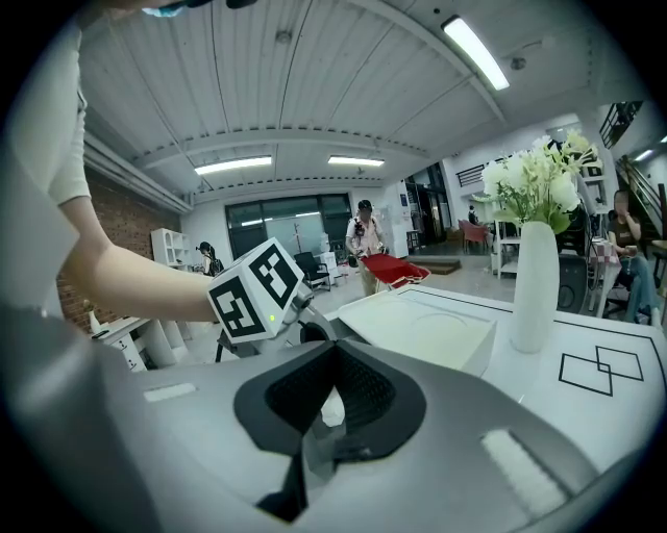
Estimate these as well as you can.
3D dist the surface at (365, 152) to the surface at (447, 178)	288.3cm
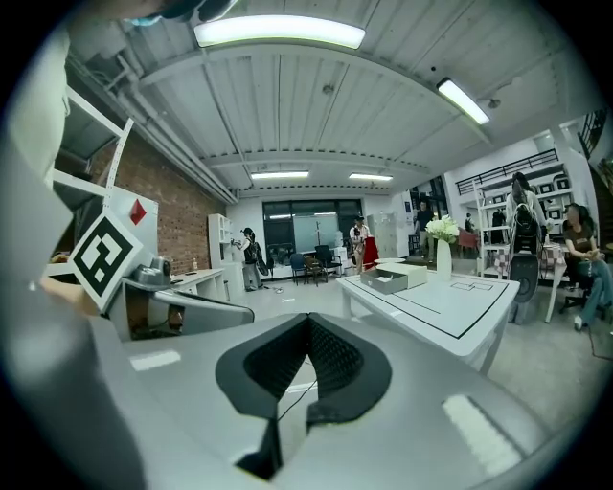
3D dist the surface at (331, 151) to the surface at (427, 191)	414.4cm
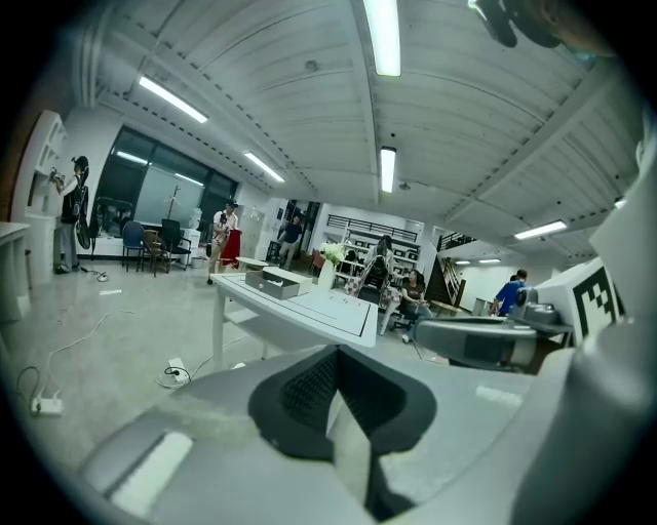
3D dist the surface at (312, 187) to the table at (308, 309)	418.8cm
